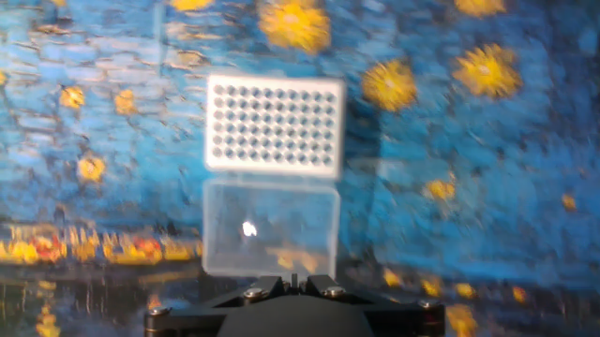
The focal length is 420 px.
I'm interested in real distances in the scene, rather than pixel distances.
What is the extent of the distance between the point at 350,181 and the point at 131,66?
0.786 ft

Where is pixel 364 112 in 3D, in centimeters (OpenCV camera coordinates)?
(5.9, -5.0, 40.9)

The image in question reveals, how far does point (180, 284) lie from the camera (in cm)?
42.6

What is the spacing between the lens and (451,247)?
417 mm

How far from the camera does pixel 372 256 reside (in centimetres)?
42.0

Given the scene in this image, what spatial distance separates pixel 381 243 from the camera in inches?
16.49

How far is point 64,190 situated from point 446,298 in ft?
1.289

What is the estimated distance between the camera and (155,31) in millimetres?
410

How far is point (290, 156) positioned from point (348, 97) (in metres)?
0.093

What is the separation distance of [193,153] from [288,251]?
0.444 ft

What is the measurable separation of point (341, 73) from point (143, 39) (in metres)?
0.194

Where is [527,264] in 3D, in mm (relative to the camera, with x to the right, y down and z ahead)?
(220, 98, 416)

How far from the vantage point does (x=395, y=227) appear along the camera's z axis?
41.7cm

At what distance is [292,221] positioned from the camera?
0.420 metres

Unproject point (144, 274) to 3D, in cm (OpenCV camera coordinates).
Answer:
(-15.8, 11.0, 42.6)

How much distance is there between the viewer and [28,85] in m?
0.415

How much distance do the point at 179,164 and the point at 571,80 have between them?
1.267 ft

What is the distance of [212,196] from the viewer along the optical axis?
0.419 meters
